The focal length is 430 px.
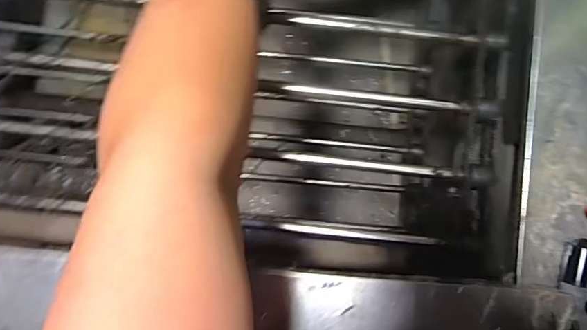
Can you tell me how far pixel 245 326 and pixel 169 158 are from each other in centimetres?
8.3

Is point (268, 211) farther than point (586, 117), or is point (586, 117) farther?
point (268, 211)

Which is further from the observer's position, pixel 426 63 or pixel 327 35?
pixel 327 35

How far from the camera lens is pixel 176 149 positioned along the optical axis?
0.197m

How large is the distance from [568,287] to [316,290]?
216 millimetres

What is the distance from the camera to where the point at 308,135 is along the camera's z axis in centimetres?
96.1

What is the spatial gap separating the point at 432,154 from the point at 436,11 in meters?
0.223

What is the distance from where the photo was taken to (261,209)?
106.7 cm

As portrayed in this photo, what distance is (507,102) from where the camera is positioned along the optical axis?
367 millimetres

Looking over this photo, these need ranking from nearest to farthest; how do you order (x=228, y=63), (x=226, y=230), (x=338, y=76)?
(x=226, y=230)
(x=228, y=63)
(x=338, y=76)

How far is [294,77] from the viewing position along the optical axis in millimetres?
1053

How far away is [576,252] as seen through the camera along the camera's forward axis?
334mm

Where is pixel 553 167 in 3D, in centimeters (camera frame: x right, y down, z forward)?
(22.7, 0.2, 35.0)

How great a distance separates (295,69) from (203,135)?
869 mm

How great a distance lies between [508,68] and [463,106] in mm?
52

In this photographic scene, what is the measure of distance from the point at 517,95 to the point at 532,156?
0.056 m

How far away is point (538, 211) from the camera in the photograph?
0.347 meters

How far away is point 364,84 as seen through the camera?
103.9 cm

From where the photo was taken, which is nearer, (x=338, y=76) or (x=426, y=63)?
(x=426, y=63)

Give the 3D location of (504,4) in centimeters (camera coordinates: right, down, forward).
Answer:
(19.9, -15.2, 38.6)

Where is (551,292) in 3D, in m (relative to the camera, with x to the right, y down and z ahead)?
(0.219, 0.109, 0.339)

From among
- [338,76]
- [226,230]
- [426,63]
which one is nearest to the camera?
[226,230]

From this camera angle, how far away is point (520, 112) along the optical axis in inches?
14.01
